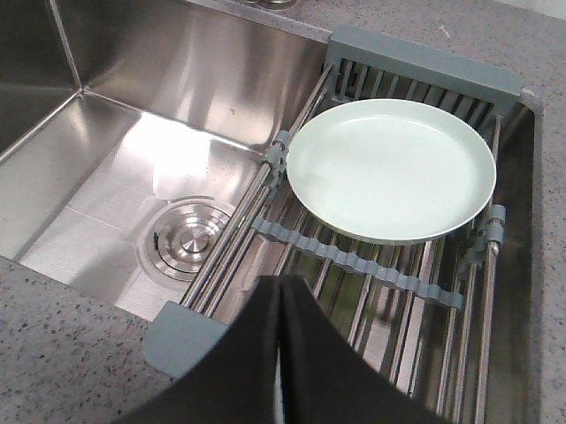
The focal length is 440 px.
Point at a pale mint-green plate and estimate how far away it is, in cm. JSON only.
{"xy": [391, 169], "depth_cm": 41.1}
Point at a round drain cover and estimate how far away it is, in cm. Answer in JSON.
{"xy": [184, 239], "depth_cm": 52.4}
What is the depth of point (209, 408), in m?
0.06
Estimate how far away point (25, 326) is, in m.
0.24
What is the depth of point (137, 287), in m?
0.48
